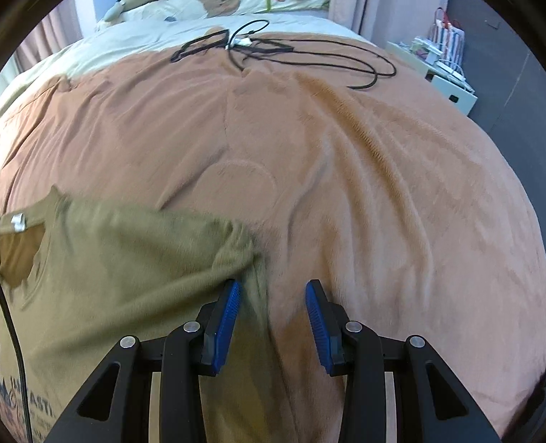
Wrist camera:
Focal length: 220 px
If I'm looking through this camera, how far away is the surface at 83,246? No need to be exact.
12cm
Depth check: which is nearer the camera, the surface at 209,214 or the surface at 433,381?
the surface at 433,381
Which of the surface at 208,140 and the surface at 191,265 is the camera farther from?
the surface at 208,140
